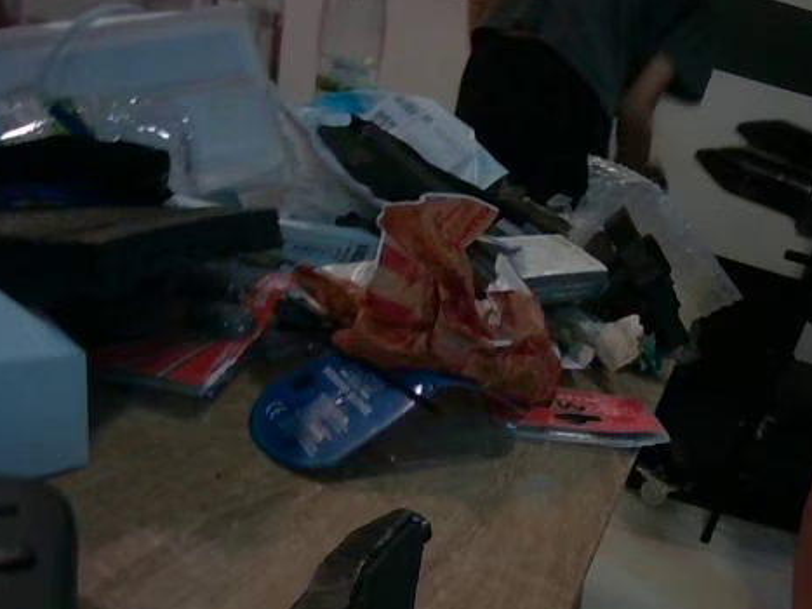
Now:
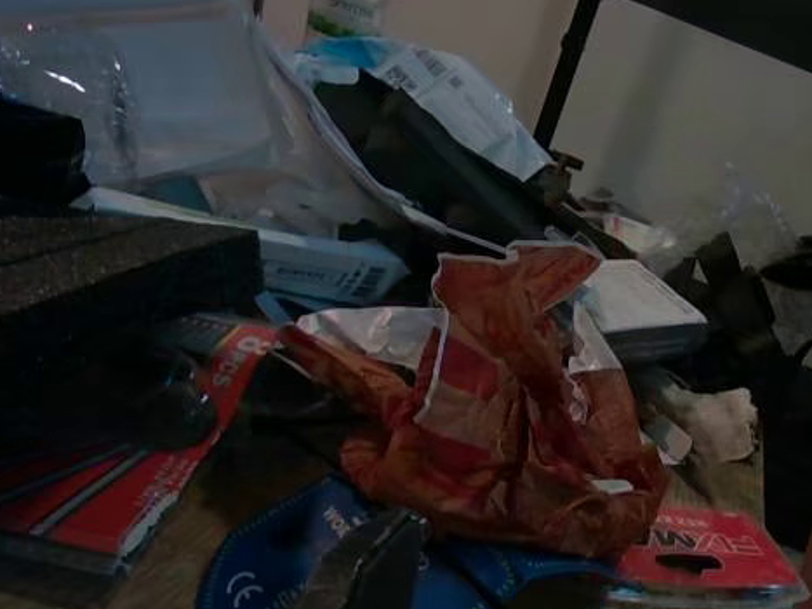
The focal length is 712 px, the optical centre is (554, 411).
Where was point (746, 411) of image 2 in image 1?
[636, 329]
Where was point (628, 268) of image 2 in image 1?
[552, 239]
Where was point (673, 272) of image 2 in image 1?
[590, 243]
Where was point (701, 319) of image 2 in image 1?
[603, 268]
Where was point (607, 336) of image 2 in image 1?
[527, 279]
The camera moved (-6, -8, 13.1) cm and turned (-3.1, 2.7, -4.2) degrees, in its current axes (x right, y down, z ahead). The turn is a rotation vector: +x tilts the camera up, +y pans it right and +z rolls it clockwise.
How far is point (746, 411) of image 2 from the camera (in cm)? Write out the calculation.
In image 1: (636, 329)
Lens distortion: small
Corrected for the turn = (636, 329) rotated by (3.1, -2.7, 4.2) degrees = (610, 295)
Parallax in x = 610 − 746 = -136 px
Pixels from centre = 610 − 554 = 56 px
Depth = (focal length × move right − pixels from centre × move ahead) ÷ parallax = (712 × (-6) − 56 × 13.1) ÷ (-136) = (-4272 − 733.6) ÷ (-136) = -5005.6 ÷ (-136) = 36.8 cm
